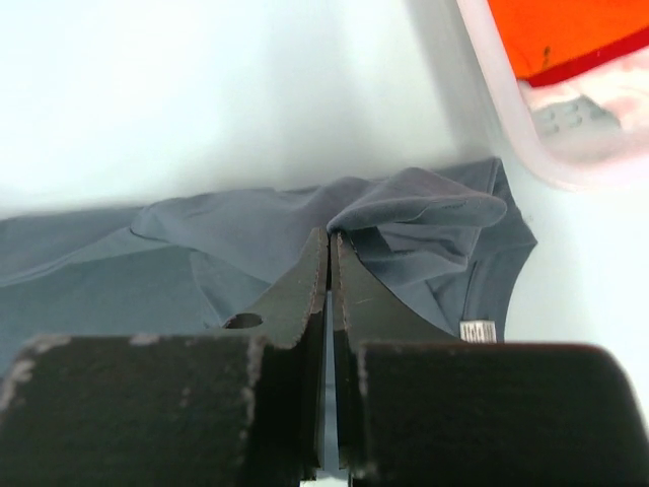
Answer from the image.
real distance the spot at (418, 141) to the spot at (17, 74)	47 cm
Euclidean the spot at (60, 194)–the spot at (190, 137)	17 cm
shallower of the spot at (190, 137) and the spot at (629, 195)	the spot at (629, 195)
